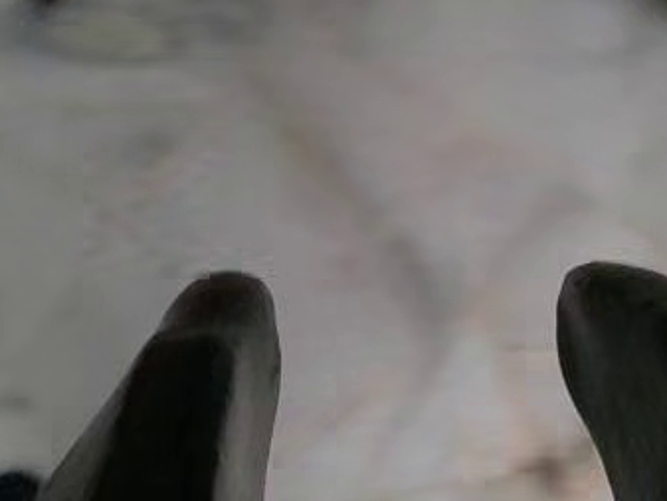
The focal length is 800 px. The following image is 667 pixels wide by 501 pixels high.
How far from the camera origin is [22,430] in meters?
0.68

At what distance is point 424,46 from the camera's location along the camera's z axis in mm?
795

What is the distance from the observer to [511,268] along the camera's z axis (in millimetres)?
704

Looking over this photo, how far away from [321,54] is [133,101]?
193 mm

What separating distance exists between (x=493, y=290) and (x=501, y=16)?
0.29m

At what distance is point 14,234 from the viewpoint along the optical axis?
76.6 centimetres

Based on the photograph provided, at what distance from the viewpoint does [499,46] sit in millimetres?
792

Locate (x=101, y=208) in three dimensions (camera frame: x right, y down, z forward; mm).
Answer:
(-221, -39, 765)

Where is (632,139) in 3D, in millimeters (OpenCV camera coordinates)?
(287, -106, 765)

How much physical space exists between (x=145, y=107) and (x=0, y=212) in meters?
0.17

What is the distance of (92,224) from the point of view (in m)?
0.76

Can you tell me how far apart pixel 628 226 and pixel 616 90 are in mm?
144

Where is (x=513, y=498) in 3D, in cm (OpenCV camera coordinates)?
(14.4, 19.9, 64.3)

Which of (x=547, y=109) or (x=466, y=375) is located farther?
(x=547, y=109)

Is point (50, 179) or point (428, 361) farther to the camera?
point (50, 179)

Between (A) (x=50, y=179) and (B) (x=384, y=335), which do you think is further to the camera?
(A) (x=50, y=179)

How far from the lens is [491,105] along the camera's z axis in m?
0.78

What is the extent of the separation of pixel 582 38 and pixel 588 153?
0.403ft

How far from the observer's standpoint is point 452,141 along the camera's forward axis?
764 millimetres

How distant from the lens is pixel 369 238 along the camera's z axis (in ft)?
2.38

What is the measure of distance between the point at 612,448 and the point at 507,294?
2.012 ft
